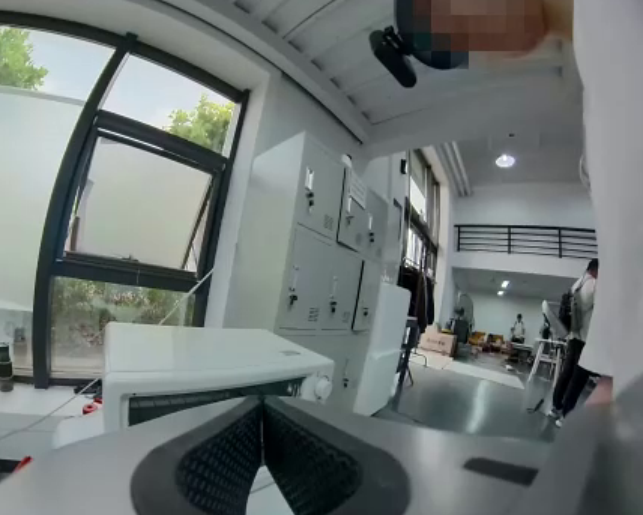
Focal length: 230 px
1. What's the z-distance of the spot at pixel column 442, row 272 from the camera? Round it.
~6.0 m
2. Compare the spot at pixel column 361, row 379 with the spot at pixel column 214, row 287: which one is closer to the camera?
The spot at pixel column 214, row 287
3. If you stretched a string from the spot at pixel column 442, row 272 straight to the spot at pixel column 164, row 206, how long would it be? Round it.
~6.4 m
